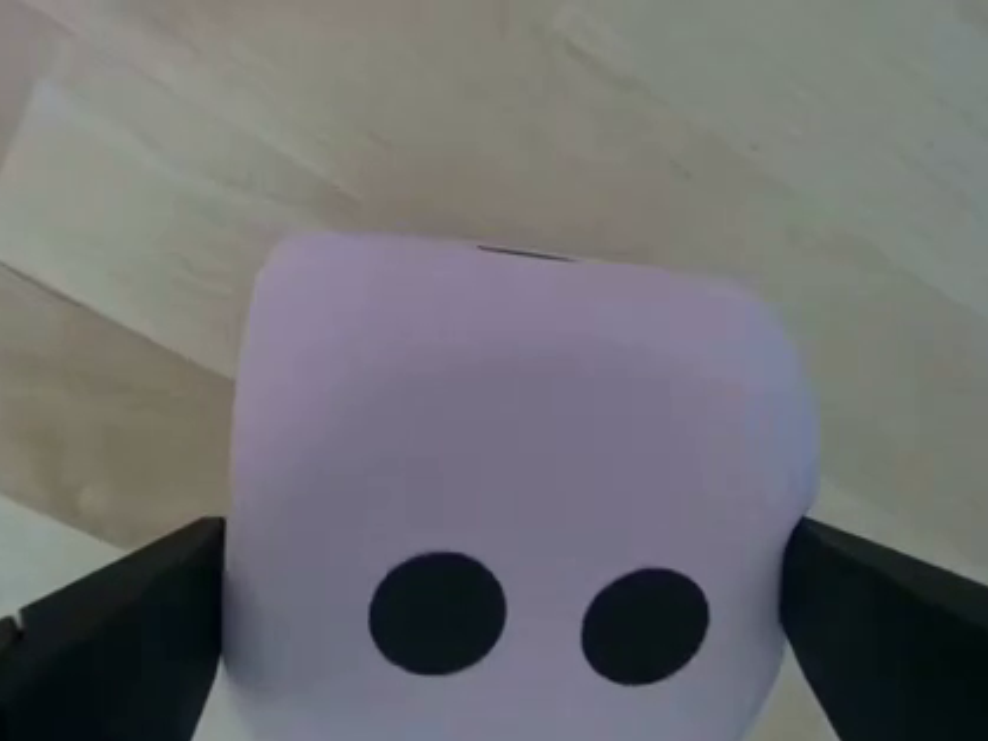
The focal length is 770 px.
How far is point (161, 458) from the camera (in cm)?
16.2
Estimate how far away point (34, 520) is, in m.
0.164
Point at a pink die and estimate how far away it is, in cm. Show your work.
Pixel: (524, 423)
Endpoints: (235, 509), (777, 582)
Span in pixels = √((777 − 235)² + (582 − 509)²) = 547 px
Actual span ≈ 7.0 cm
Distance from the camera = focal length × actual span ÷ span in pixels = 770 × 7.0 ÷ 547 = 9.9 cm
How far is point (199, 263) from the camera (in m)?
0.150
